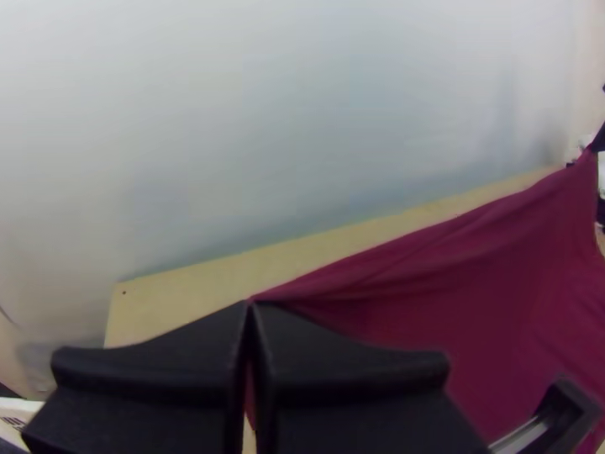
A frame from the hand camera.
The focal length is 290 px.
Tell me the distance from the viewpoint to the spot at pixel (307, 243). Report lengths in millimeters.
469 mm.

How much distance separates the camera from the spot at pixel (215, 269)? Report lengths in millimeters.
438 mm.

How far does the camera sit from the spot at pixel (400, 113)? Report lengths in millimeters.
438 mm.

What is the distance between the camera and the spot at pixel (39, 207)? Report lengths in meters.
0.315 m.

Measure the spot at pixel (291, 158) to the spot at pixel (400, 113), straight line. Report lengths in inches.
7.9 in.

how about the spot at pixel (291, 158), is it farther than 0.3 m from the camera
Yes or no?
Yes.

